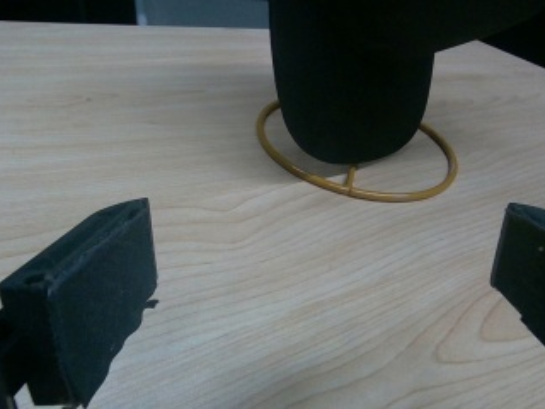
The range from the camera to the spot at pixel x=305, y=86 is 22 centimeters.
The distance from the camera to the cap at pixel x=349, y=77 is 21 centimeters.
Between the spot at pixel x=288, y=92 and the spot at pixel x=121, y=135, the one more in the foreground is the spot at pixel x=288, y=92.
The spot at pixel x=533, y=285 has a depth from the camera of 7 centimeters.
